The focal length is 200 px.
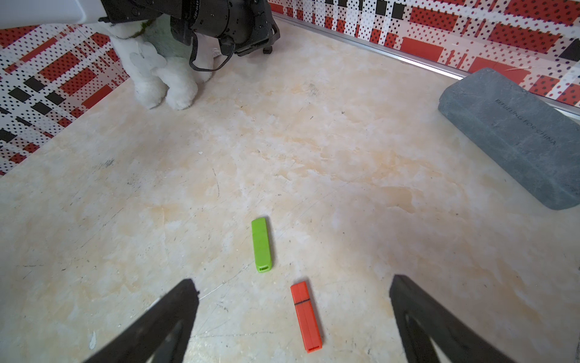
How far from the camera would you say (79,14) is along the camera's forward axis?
0.182 metres

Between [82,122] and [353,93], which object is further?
[82,122]

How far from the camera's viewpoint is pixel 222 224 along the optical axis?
0.271 m

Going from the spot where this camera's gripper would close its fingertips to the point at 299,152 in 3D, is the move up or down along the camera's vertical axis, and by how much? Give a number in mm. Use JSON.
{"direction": "up", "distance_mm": 87}

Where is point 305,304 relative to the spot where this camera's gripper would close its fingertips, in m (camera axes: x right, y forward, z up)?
(0.013, 0.112, -0.069)

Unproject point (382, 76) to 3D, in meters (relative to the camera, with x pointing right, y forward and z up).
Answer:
(0.146, 0.329, 0.154)

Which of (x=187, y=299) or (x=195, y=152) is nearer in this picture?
(x=187, y=299)

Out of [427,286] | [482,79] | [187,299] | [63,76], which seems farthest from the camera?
[63,76]

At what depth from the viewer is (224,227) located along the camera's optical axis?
26.8cm

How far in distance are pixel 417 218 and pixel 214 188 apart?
0.869 ft

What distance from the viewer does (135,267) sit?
0.875ft

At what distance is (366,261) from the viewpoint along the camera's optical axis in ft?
0.722

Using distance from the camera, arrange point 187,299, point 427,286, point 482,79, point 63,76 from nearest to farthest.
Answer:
point 187,299
point 427,286
point 482,79
point 63,76

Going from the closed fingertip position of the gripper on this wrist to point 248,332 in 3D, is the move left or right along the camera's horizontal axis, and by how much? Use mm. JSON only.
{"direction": "left", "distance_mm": 46}

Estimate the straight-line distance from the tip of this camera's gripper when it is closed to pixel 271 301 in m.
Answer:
0.147

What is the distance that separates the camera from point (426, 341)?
0.257ft

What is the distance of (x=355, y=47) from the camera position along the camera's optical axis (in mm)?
371

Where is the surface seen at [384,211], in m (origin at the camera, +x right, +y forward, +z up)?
(0.109, 0.238, -0.036)

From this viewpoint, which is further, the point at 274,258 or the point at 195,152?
the point at 195,152

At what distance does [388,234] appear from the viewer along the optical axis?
22.7 cm

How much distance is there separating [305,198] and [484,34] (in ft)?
1.109

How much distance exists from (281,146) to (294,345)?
225 millimetres

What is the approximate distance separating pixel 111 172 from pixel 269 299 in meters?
0.344

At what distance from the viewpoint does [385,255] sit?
219 millimetres

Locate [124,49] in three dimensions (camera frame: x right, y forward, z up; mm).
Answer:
(-258, 312, 185)

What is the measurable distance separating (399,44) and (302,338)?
0.458m

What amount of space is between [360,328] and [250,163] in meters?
0.228
